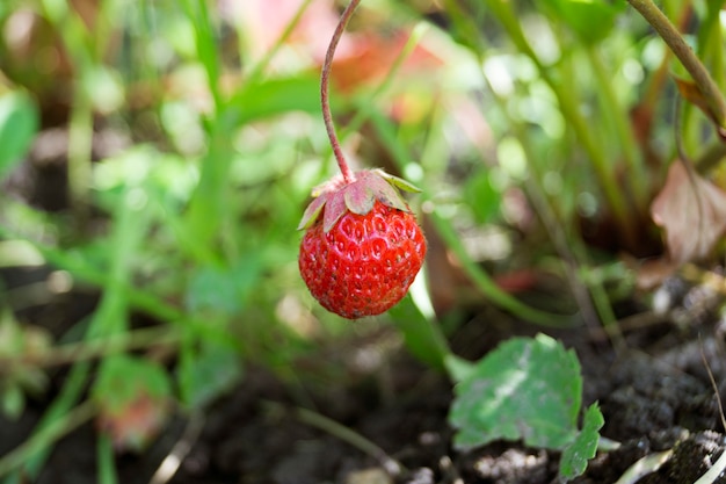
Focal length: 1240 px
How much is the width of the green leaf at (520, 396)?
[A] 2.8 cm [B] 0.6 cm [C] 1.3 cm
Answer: [A] 2.8 cm
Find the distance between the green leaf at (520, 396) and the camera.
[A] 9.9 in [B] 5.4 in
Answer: [A] 9.9 in
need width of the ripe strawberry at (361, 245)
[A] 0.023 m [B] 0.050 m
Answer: [A] 0.023 m
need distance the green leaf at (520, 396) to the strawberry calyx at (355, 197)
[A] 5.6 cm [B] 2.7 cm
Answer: [A] 5.6 cm
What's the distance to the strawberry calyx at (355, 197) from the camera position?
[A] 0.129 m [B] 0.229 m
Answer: [B] 0.229 m
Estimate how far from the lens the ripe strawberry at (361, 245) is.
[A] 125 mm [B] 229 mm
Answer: [B] 229 mm
